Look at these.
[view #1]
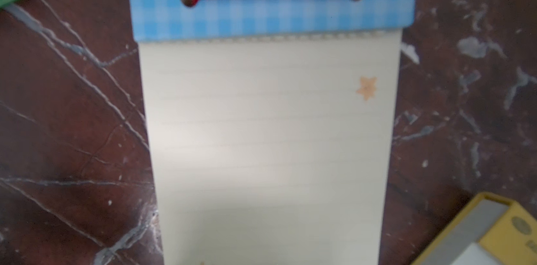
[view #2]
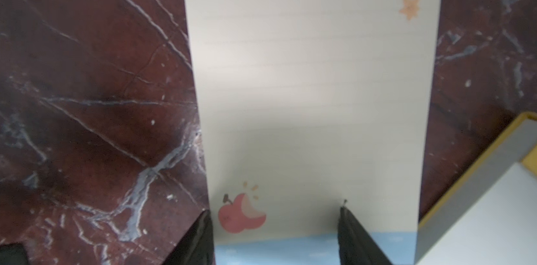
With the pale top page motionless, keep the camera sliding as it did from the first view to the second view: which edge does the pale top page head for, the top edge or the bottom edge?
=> the top edge
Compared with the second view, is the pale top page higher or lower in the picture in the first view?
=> lower
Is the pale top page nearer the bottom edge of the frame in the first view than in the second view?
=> yes
